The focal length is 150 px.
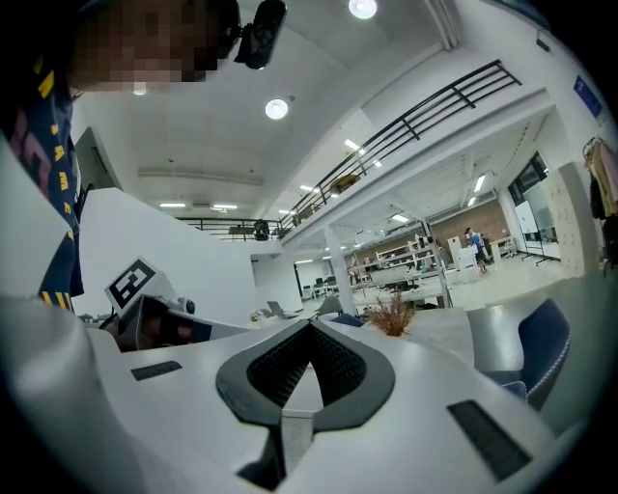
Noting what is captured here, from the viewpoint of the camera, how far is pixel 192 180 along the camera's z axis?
4.176m

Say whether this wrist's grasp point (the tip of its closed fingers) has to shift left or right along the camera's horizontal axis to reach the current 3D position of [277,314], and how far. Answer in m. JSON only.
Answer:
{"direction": "left", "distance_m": 0.366}

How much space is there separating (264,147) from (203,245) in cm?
371.6

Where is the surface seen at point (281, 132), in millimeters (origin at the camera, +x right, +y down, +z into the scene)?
(-856, -3600, 3726)

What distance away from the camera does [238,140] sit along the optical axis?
11.768ft

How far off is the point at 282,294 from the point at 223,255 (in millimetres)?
3226

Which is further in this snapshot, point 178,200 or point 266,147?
point 178,200

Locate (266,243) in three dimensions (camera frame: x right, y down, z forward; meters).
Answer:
(-1.487, -0.199, 4.874)

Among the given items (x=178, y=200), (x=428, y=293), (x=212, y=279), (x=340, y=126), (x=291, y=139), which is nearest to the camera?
(x=428, y=293)

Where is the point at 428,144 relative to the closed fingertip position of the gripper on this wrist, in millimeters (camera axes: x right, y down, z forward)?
(1861, -1697, 1478)

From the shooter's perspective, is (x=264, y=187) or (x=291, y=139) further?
(x=264, y=187)

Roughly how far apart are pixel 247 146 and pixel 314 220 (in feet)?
10.913

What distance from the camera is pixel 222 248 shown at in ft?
8.975

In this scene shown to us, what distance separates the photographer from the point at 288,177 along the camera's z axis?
4.826m

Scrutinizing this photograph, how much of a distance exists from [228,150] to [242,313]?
479.8 cm

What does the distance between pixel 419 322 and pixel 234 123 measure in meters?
5.365

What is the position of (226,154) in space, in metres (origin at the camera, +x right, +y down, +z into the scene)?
(-2.736, -3.131, 3.922)

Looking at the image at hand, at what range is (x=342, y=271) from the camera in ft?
10.419

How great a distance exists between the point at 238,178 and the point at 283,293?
4840 millimetres

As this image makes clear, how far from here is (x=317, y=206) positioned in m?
4.149

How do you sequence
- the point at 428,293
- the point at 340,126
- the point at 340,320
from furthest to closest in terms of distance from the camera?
1. the point at 340,126
2. the point at 428,293
3. the point at 340,320

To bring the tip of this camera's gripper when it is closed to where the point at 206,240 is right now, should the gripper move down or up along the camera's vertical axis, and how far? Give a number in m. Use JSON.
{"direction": "up", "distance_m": 0.227}

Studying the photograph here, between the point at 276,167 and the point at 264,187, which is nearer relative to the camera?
the point at 276,167

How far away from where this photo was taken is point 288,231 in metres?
5.312

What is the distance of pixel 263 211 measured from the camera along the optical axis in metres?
6.638

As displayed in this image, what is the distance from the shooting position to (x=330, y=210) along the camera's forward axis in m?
3.327

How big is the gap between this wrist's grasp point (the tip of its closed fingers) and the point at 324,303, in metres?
2.208
